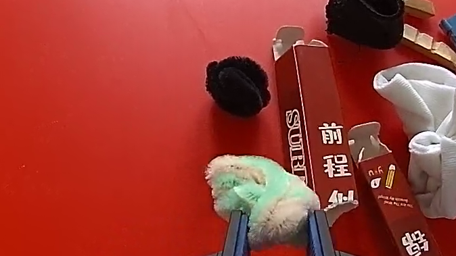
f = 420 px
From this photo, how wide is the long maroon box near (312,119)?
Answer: approximately 1.0 inches
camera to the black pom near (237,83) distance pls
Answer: approximately 6.2 inches
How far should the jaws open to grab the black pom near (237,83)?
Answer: approximately 1.0 inches
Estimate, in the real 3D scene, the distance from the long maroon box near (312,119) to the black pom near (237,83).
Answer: approximately 1.3 inches
